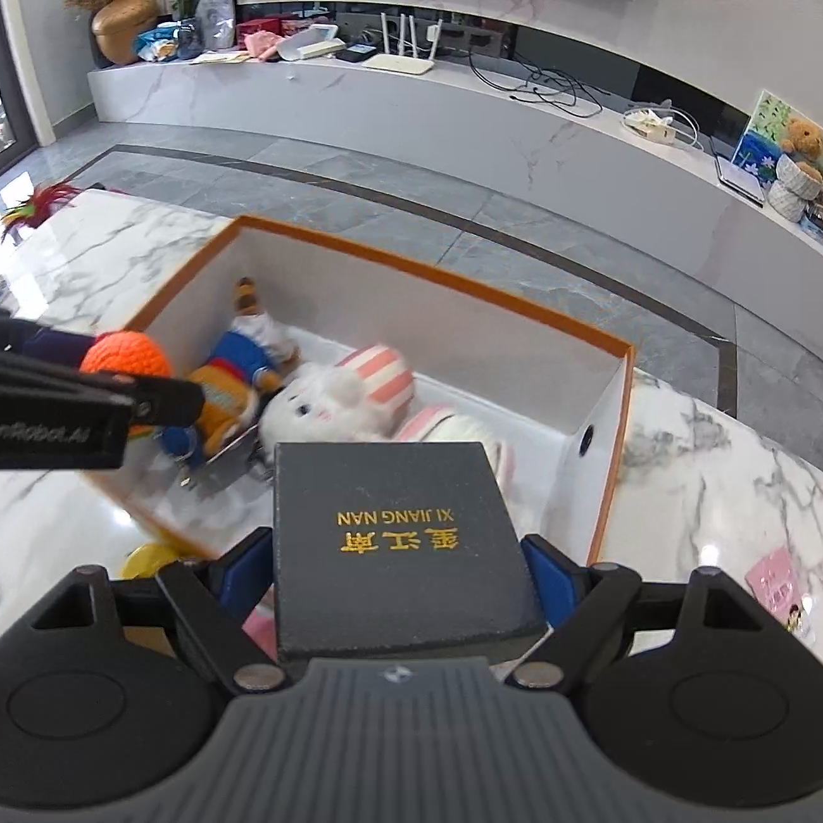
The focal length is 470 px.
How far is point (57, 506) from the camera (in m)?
0.324
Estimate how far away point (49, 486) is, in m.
0.332
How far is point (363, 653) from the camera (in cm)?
9.6
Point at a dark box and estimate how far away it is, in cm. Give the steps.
Pixel: (399, 555)
Edges: (275, 553), (521, 552)
Apparent size = √((521 - 275)² + (553 - 552)²) = 246 px
Actual size ≈ 6.3 cm
Distance from the camera = focal length × actual size / apparent size = 470 × 6.3 / 246 = 12.0 cm
